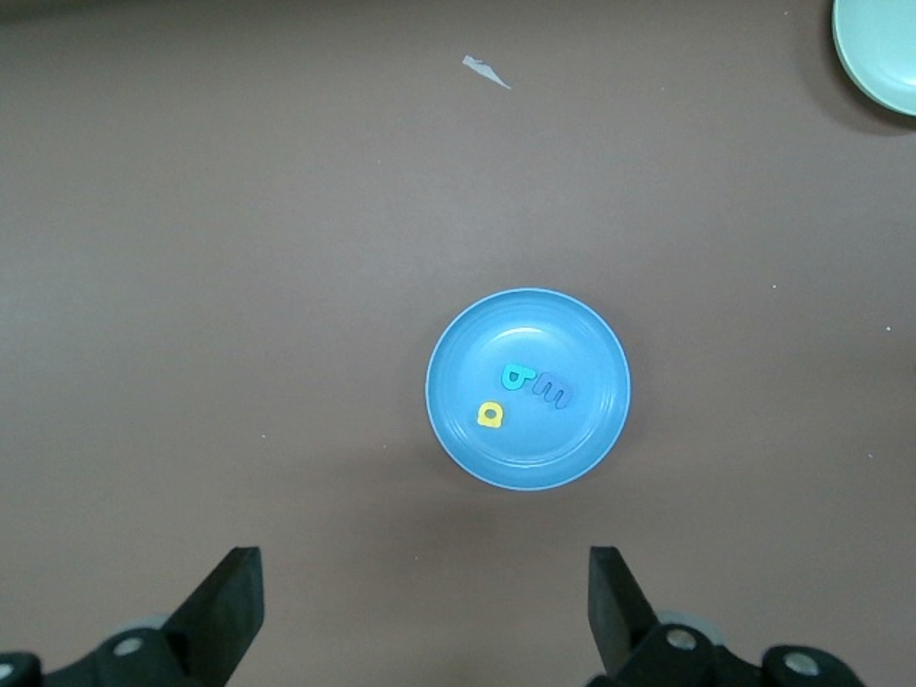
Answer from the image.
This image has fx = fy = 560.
Q1. Work out where to send the fingers, relative to themselves, to reach the blue plate located at <530, 372>.
1. 7.7 cm to the right / 0.5 cm up / 38.9 cm forward 2. 7.7 cm to the left / 0.5 cm up / 38.9 cm forward
A1. 1.

